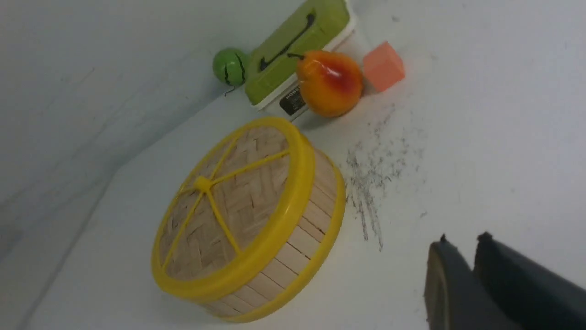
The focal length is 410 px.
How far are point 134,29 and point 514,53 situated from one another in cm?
77.8

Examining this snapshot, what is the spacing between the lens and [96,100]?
41.45 inches

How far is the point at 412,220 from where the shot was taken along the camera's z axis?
37.6 centimetres

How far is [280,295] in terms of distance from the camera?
414mm

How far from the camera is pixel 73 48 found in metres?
0.94

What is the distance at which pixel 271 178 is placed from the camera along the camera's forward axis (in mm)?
415

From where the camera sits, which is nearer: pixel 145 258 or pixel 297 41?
pixel 297 41

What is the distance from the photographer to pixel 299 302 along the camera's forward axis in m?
0.41

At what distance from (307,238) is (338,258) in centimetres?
3.8

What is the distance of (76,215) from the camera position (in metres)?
1.25

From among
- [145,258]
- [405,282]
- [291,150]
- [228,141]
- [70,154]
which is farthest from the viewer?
[70,154]

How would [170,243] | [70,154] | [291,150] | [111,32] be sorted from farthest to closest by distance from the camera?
[70,154]
[111,32]
[170,243]
[291,150]

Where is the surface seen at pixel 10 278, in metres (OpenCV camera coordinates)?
(-0.968, 0.352, 1.379)

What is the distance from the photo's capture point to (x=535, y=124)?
0.34m

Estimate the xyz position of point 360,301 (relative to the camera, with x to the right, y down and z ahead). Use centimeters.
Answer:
(5.2, 11.3, 36.5)

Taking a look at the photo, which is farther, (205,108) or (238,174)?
(205,108)

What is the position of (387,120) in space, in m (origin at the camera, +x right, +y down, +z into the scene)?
(0.099, -0.060, 0.481)

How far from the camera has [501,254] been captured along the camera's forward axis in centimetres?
9.9

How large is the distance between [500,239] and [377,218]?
121mm

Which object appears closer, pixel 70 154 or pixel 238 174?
pixel 238 174

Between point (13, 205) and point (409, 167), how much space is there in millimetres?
1467

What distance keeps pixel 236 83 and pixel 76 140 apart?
564 millimetres

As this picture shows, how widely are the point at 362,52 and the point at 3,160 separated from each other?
117.0 centimetres
